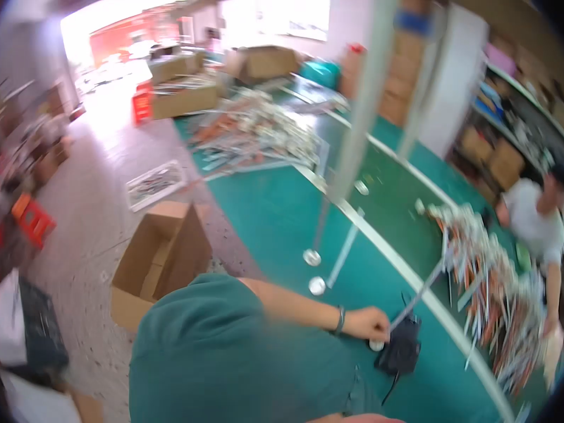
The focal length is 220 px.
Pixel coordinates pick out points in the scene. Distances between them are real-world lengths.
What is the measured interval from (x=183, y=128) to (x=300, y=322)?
1.003m

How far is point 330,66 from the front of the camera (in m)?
2.082

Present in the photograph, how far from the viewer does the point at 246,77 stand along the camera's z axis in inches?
51.25

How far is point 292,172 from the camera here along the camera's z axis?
2.401 ft

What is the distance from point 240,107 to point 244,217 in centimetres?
51.8

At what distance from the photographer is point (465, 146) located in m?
1.139

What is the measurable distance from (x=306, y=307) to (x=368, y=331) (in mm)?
154

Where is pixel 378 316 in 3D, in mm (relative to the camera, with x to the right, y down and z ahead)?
(199, 213, 373)

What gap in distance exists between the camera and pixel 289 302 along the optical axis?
1.172 feet

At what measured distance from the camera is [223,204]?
664mm

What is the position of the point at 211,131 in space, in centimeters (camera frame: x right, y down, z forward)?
(-28.9, -33.5, 82.5)

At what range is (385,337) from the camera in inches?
14.93

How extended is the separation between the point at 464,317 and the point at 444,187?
1.862ft

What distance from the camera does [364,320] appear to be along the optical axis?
0.365 metres

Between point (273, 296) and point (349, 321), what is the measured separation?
0.160 meters

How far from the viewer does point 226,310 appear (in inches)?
7.94

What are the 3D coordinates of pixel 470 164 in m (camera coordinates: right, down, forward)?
(1.532, -0.379, 1.227)
